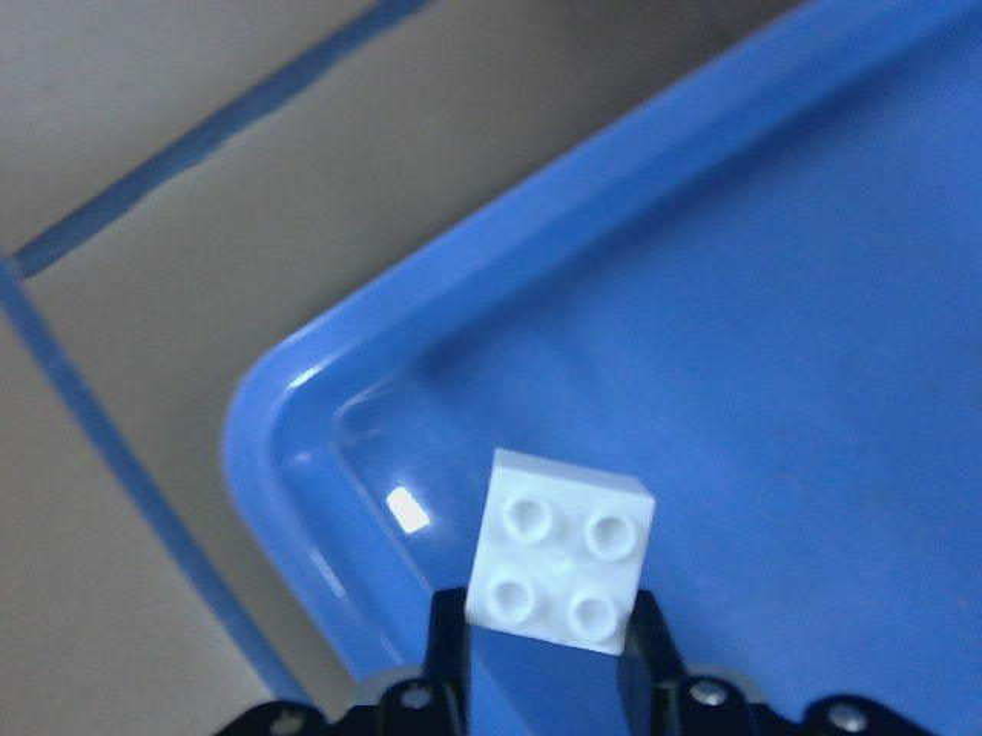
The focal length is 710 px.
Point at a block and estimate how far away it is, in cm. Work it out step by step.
Location: (563, 528)
Edges: (540, 638), (577, 467)
Size in pixels = √((577 - 540)² + (638 - 467)²) = 175 px
Real size ≈ 3.4 cm
Depth = focal length · real size / size in pixels = 710 · 3.4 / 175 = 13.8 cm
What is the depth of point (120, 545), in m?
0.237
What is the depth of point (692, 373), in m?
0.225
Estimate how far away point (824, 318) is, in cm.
22.3
